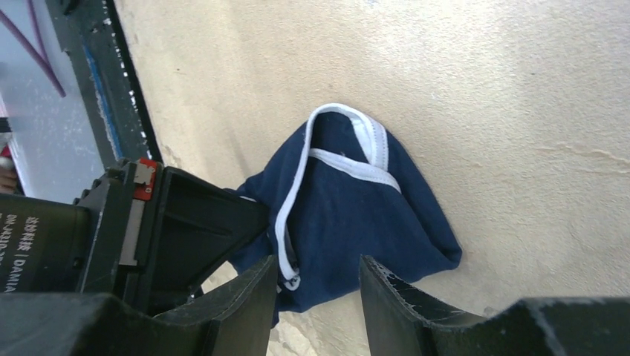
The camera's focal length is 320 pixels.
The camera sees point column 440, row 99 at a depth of 5.5 inches.
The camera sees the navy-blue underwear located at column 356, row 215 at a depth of 6.8 inches.
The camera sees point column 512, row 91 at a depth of 4.9 inches.
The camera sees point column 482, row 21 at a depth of 4.9 inches.
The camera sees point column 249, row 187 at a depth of 8.8 inches.
